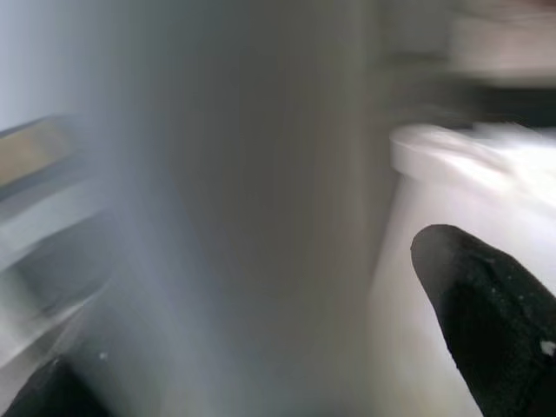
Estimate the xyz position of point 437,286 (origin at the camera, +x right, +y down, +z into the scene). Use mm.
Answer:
(40, 20, 86)

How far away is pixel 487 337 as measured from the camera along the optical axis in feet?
0.22

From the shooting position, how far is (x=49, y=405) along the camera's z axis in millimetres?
66

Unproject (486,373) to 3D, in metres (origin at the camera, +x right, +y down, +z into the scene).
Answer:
(0.041, 0.033, 0.068)

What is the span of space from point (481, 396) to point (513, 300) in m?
0.02

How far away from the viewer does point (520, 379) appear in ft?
0.20

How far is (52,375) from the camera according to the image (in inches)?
2.55

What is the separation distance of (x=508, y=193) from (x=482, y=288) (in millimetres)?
222

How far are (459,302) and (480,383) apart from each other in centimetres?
1.6

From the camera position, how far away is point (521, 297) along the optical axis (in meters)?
0.07

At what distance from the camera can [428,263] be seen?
0.301 feet

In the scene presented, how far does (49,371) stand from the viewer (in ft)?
0.22

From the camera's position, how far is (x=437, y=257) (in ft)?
0.29

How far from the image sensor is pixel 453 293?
78 mm

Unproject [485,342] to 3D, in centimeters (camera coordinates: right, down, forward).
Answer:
(4.1, 2.7, 6.8)
